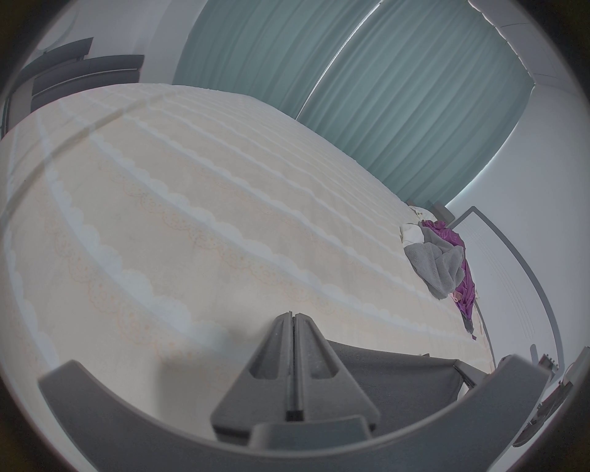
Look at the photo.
<question>Which is the more faraway one, the surface at <364, 116> or the surface at <155, 233>?
A. the surface at <364, 116> B. the surface at <155, 233></question>
<answer>A</answer>
<question>How far apart are the surface at <302, 227> and the surface at <155, 233> in real space, point to point?
A. 20.8 centimetres B. 14.5 centimetres</question>
<answer>B</answer>
<question>In the actual world, the surface at <398, 309> is how far from the surface at <438, 189>?
A. 32.2 centimetres B. 99.2 centimetres C. 174.2 centimetres D. 56.5 centimetres</question>
<answer>C</answer>
<question>depth of the surface at <398, 309>
A. 7.8 centimetres B. 12.1 centimetres C. 18.7 centimetres D. 5.0 centimetres</question>
<answer>C</answer>
<question>What is the true 3D distance from the surface at <350, 326> to the surface at <237, 187>?
A. 37.8 centimetres B. 18.8 centimetres C. 9.4 centimetres</question>
<answer>B</answer>
